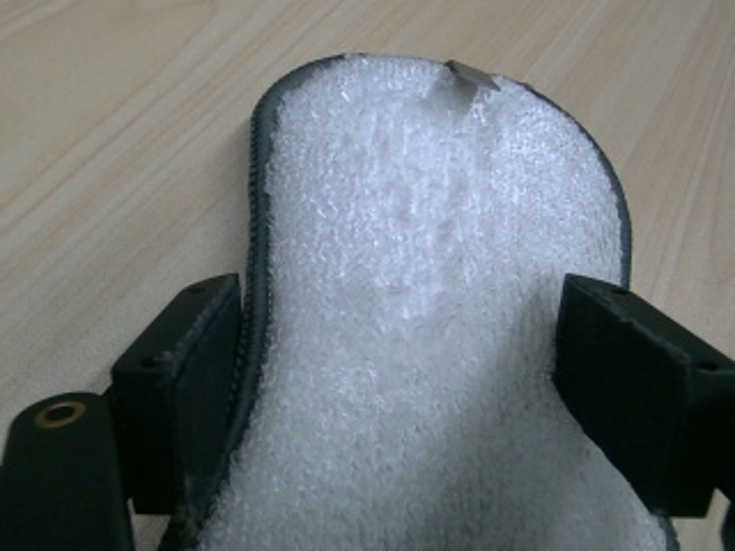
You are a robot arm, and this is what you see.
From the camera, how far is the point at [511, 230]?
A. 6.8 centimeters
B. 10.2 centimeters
B
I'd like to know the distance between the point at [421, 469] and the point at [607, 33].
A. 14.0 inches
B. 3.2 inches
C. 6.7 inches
C
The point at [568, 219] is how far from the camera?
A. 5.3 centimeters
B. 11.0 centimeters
B
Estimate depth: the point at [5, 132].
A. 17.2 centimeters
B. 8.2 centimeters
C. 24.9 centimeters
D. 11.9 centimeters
D
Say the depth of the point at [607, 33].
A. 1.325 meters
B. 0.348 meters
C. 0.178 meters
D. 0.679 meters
C
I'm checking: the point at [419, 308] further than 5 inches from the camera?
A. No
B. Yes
A
